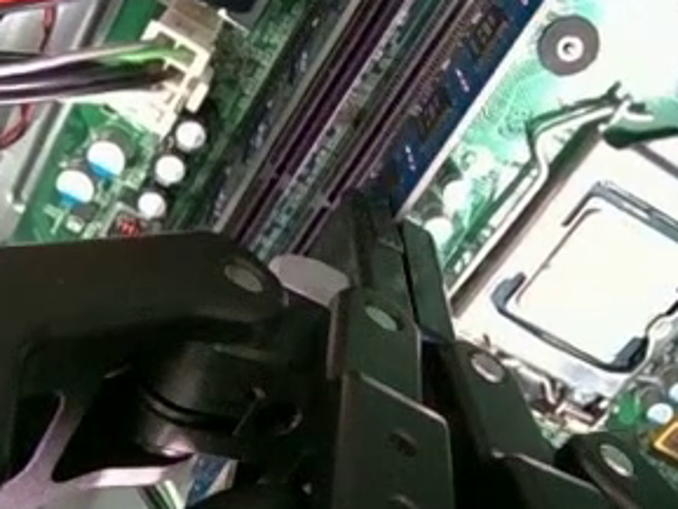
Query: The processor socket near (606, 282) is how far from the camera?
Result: Approx. 20.9 cm
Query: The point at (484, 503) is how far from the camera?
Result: Approx. 10.4 cm
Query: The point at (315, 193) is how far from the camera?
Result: Approx. 19.7 cm
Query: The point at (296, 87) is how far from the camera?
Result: Approx. 16.7 cm
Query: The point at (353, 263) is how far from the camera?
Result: Approx. 15.1 cm
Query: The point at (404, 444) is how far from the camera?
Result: Approx. 9.6 cm
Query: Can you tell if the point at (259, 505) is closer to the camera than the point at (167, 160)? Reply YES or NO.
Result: YES
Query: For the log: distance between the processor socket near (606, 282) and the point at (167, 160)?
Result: Approx. 9.9 cm
